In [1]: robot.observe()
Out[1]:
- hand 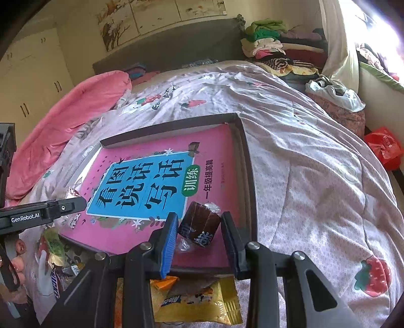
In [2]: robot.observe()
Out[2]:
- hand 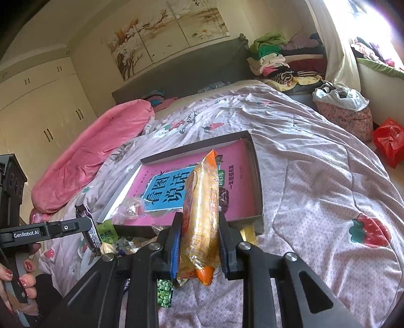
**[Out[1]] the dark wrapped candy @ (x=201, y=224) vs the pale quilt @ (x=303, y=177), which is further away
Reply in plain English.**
The pale quilt is farther.

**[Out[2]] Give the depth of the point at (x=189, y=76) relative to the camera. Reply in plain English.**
Somewhere near 69.6 inches.

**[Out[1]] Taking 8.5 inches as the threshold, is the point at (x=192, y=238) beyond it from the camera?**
no

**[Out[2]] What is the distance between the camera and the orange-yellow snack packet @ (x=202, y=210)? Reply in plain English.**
The depth is 3.9 inches.

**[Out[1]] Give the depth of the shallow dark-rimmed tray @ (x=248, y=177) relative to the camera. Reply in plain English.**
Looks like 5.8 inches.

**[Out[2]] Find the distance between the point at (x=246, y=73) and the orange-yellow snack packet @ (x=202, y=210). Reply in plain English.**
My estimate is 82.6 inches.

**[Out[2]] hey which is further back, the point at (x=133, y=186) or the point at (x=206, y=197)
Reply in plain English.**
The point at (x=133, y=186) is the more distant one.

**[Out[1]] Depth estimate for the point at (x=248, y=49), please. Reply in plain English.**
46.6 inches from the camera.

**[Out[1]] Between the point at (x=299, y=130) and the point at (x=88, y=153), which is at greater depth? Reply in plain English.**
It would be the point at (x=88, y=153).

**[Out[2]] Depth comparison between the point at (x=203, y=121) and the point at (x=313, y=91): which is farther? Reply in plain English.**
My answer is the point at (x=313, y=91).

